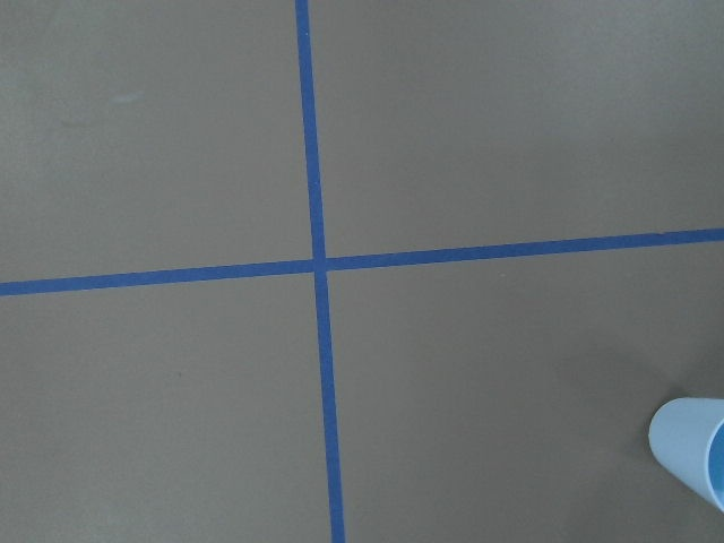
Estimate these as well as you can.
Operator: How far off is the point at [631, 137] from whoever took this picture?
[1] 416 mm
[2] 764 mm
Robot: [1]
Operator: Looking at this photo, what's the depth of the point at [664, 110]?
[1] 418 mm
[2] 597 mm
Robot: [1]
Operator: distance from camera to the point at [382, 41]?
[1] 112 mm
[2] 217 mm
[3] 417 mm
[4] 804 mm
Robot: [3]
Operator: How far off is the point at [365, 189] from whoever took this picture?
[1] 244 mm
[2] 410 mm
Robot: [2]
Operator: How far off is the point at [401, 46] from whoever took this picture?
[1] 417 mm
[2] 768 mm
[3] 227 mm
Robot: [1]
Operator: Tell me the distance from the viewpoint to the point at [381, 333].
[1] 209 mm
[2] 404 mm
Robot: [2]
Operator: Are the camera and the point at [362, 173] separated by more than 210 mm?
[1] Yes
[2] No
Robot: [1]
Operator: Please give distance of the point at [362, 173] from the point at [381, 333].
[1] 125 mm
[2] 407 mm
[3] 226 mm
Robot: [1]
